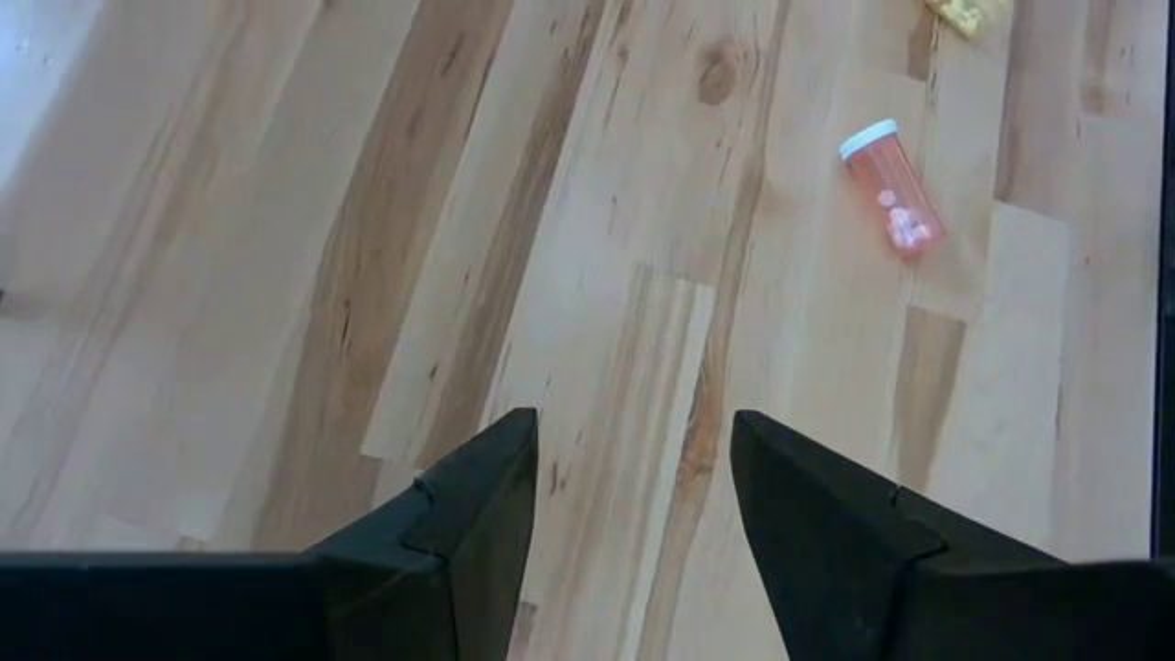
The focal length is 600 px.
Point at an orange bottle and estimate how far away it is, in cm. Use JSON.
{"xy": [874, 156], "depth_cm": 30.4}
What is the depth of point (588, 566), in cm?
25.7
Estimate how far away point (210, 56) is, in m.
0.278
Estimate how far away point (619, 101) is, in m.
0.298
